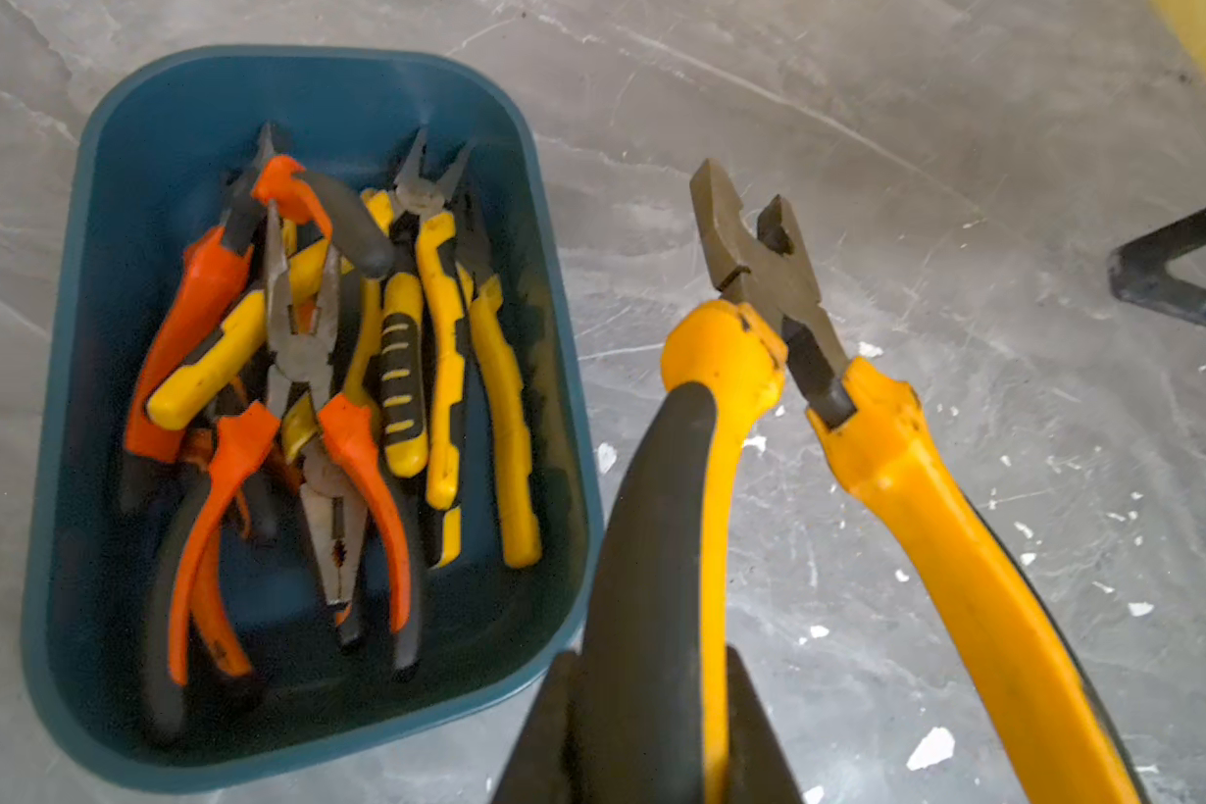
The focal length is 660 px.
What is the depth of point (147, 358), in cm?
23.4
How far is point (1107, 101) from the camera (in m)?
0.54
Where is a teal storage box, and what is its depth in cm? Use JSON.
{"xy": [172, 127], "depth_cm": 26.8}
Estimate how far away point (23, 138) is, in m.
0.29
